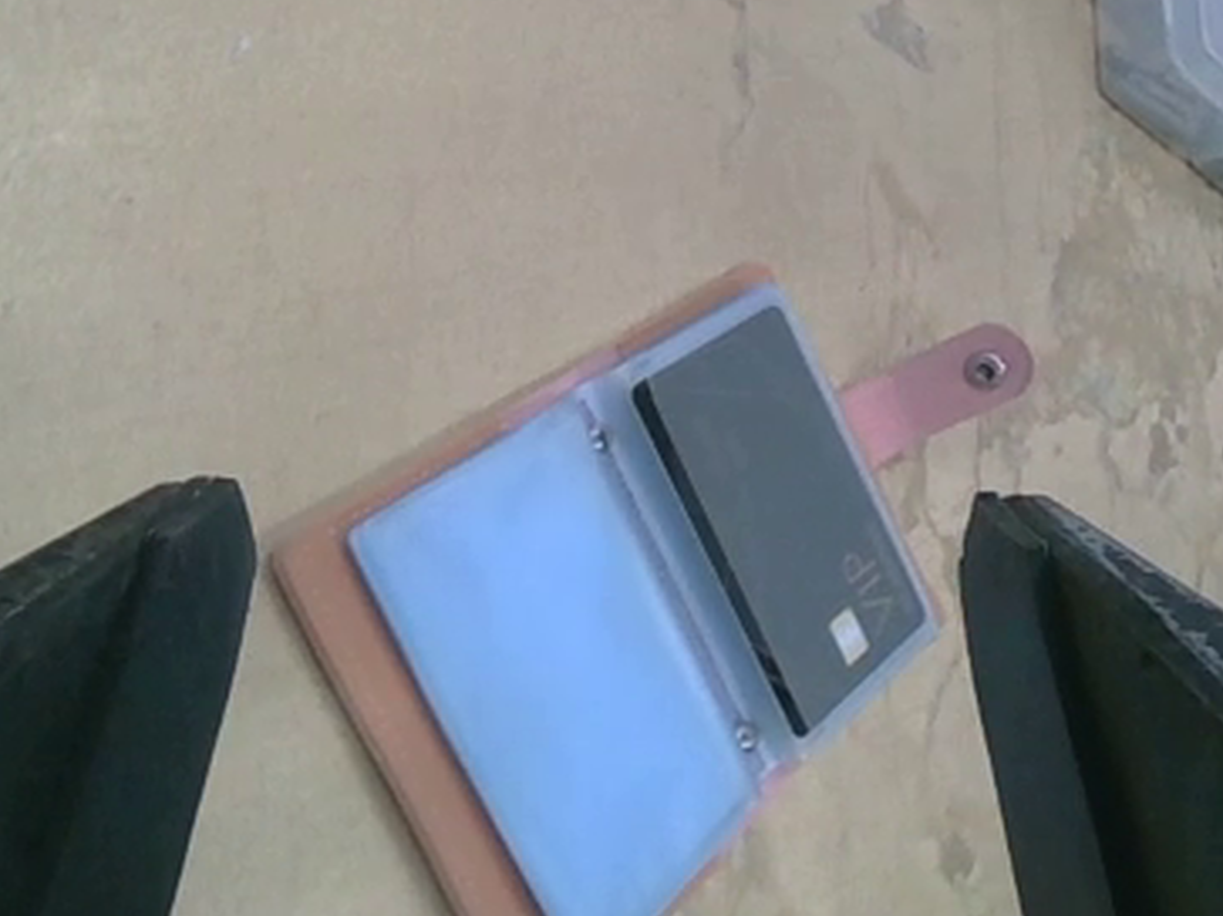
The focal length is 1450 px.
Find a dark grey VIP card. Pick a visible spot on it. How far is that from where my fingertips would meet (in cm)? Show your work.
Where the fingertips would meet: at (600, 520), depth ≈ 14.8 cm
Dark grey VIP card: at (800, 540), depth ≈ 33.0 cm
Ahead = object depth − fingertip depth = 33.0 − 14.8 = 18.2 cm
Right of the fingertips ≈ 3.5 cm
Down from the fingertips ≈ 3.5 cm
Straight-line distance = √(ahead² + right² + down²) = √(18.2² + 3.5² + 3.5²) = 18.9 cm
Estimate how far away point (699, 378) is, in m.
0.324
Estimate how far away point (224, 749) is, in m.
0.241
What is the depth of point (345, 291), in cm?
28.5
